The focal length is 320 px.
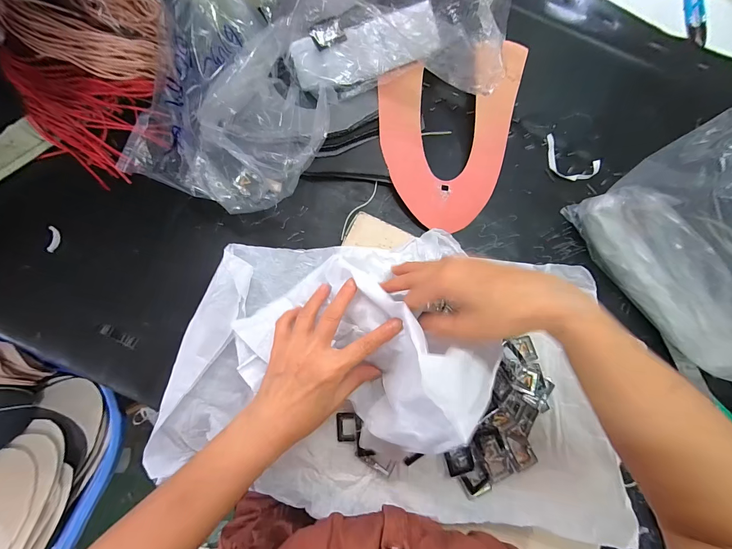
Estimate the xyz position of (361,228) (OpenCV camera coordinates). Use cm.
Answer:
(-0.5, -5.8, 39.1)

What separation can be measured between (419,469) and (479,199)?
34.0 centimetres

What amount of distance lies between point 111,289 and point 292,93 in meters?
0.325

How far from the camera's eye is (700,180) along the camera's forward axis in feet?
0.982

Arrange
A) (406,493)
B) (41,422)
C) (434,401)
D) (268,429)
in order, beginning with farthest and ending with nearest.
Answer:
(41,422) → (406,493) → (268,429) → (434,401)

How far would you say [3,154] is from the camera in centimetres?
37.1

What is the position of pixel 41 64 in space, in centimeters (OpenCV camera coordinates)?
(-37.9, -24.4, 36.8)

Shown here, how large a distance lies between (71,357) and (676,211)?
699 mm

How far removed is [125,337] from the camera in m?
0.361

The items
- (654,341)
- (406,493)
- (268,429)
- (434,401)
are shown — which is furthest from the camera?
(654,341)

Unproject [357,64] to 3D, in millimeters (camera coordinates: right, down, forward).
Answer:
(-10, -266, 399)

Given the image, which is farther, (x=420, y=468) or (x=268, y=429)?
(x=420, y=468)

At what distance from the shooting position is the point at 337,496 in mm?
323

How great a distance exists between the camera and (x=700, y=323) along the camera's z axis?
0.369m

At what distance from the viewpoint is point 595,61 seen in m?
0.436

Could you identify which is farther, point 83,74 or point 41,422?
point 41,422

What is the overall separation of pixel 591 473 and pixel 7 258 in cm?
70.2

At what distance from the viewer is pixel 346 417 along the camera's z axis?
0.342 metres

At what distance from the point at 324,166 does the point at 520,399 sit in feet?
1.191

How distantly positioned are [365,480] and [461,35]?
544mm

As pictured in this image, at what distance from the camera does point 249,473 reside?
0.263 m

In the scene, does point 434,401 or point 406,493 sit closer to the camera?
point 434,401

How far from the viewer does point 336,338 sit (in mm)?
336
